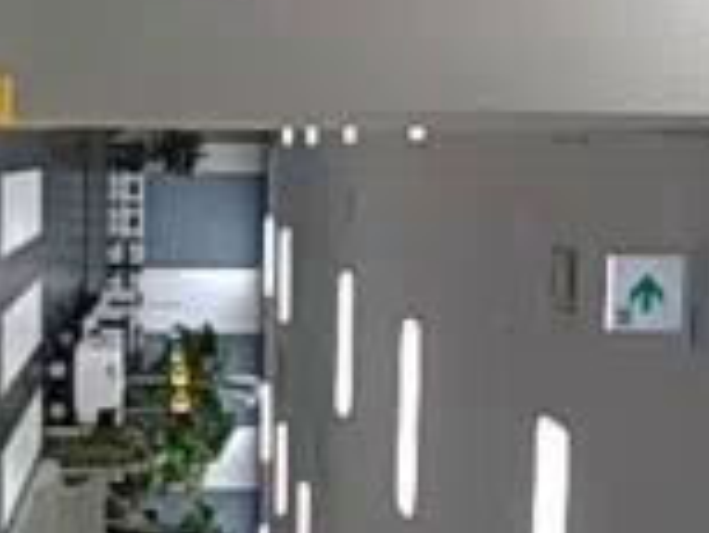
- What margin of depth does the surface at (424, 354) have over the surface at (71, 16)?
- Approximately 4.42 m.
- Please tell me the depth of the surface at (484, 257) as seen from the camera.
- Approximately 5.20 m.
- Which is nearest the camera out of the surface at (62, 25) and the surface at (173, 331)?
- The surface at (62, 25).
